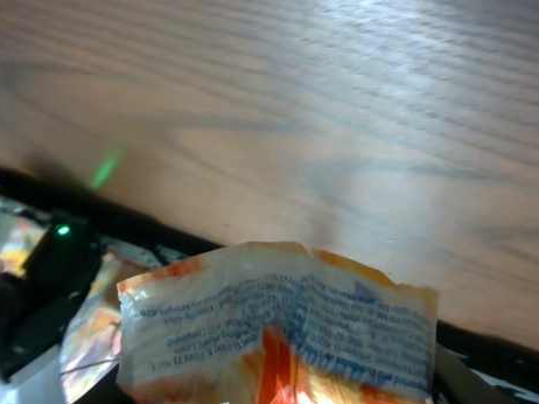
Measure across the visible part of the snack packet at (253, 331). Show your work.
True span: about 5.9 cm
Edges: (123, 331), (434, 331)
Span in pixels = 434 - 123 = 311 px
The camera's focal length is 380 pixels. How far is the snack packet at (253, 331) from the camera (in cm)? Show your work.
Distance = focal length * true span / span in pixels = 380 * 5.9 / 311 = 7.2 cm
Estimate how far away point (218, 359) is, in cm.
6.8
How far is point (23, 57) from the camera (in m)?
0.211
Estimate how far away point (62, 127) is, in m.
0.272
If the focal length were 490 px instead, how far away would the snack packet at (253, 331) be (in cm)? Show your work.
Distance = focal length * true span / span in pixels = 490 * 5.9 / 311 = 9.3 cm
